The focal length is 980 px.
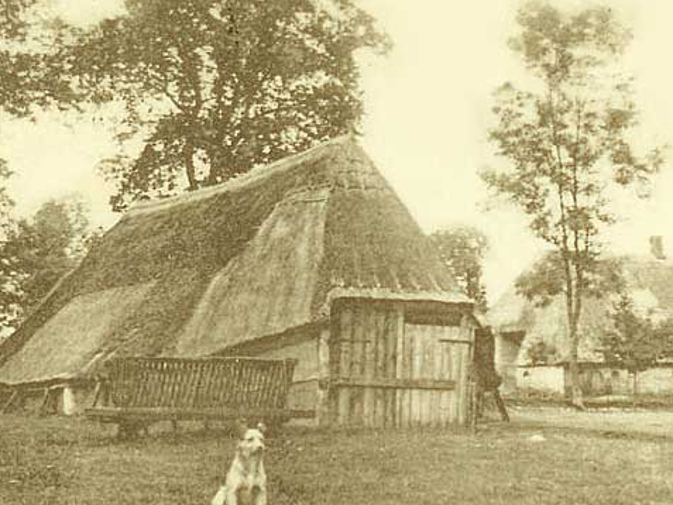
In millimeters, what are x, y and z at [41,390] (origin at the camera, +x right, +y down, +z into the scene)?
(-6274, 2929, 20916)

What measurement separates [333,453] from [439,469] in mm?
1524

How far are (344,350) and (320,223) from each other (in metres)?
2.62

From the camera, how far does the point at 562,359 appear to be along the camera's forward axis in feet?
138

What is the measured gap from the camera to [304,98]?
2415cm

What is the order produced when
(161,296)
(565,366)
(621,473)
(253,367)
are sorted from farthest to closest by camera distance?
(565,366)
(161,296)
(253,367)
(621,473)

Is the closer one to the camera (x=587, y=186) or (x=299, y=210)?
(x=299, y=210)

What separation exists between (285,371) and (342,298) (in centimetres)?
184

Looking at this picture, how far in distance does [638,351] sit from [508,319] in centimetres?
1352

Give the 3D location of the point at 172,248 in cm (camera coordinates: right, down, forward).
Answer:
(-355, -8, 2132)

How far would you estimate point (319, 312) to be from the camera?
48.5 feet

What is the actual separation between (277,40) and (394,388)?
8.79m

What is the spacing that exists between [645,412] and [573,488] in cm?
1718

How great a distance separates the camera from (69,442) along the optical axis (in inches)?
502

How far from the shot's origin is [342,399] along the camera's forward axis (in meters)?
15.0

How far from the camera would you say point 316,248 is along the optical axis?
16107mm

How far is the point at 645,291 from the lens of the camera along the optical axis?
4612 cm

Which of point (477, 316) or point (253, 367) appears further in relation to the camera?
point (477, 316)

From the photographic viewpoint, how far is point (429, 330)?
1545cm

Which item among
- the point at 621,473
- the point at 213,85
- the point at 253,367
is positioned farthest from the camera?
the point at 213,85

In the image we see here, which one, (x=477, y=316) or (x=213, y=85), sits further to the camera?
(x=213, y=85)

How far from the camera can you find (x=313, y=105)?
79.6 feet

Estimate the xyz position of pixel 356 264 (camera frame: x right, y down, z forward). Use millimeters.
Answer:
(317, 193, 15691)
